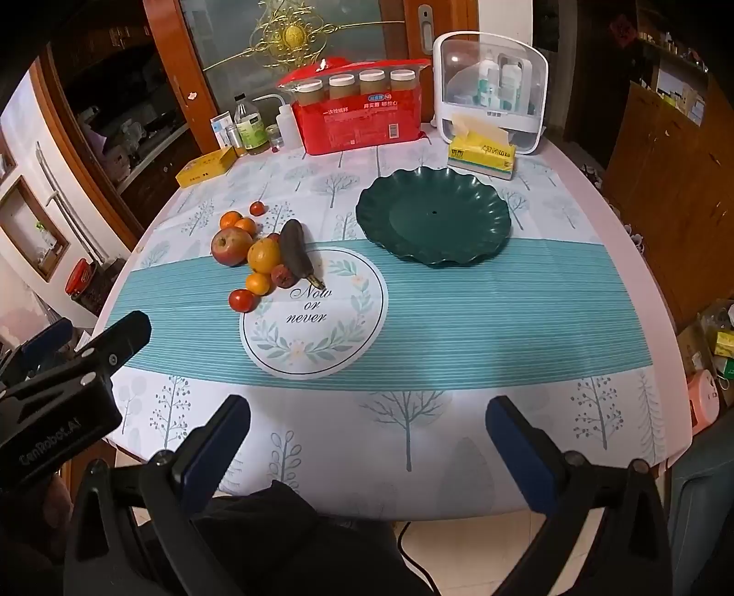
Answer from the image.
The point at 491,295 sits 34 centimetres from the camera.
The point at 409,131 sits 57 centimetres from the camera.
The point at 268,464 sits 26 centimetres from the camera.
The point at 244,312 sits 37 centimetres from the camera.
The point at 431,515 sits 22 centimetres from the camera.
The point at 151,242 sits 54 centimetres from the camera.
